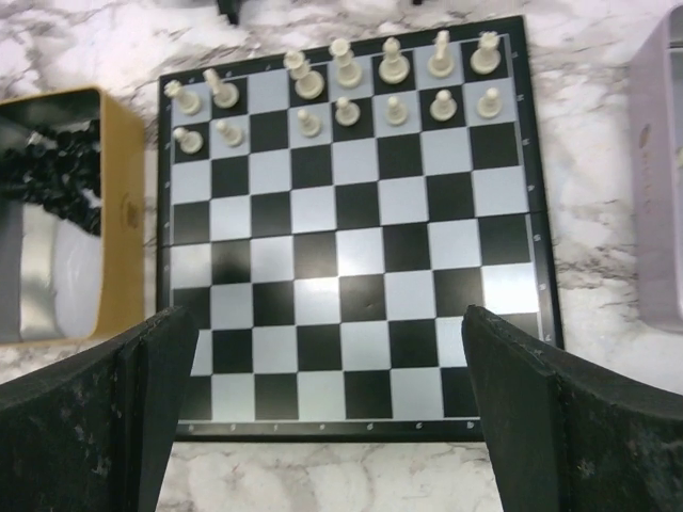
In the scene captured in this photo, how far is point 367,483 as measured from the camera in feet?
1.020

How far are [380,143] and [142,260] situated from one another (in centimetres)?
20.6

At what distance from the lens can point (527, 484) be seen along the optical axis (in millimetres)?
97

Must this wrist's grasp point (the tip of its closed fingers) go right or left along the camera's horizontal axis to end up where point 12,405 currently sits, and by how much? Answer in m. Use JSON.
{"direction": "left", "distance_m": 0.047}

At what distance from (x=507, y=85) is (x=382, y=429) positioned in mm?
245

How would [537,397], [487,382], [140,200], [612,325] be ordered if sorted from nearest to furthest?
[537,397] → [487,382] → [612,325] → [140,200]

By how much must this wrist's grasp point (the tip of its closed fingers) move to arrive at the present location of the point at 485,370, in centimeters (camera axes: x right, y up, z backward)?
(4.4, -1.2, 2.2)

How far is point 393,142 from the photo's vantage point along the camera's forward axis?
32.5 cm

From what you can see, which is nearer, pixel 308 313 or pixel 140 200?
pixel 308 313

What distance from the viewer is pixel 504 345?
11.1 centimetres

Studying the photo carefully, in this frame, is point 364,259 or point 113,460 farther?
point 364,259

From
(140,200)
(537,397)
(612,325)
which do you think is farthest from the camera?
(140,200)

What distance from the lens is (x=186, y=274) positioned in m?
0.343

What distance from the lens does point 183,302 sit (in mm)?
340

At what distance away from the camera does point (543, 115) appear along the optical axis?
32.4 cm

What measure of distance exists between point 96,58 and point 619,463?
47.8 centimetres

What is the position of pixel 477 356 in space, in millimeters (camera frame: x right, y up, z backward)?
(40, -29, -134)

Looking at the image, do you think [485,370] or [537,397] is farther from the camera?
[485,370]

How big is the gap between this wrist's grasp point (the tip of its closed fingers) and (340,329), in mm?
167

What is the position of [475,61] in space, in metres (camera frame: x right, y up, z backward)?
(0.092, 0.133, -0.316)

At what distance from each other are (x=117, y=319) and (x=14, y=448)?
0.935 feet

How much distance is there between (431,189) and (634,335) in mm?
160

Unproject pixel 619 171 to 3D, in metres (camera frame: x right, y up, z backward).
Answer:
(0.187, 0.057, -0.308)

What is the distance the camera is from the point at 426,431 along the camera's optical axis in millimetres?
293

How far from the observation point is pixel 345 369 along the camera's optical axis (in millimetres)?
309

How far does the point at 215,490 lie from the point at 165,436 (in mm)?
244

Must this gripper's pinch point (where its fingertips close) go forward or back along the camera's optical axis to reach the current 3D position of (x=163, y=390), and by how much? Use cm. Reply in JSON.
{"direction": "back", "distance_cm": 2.6}
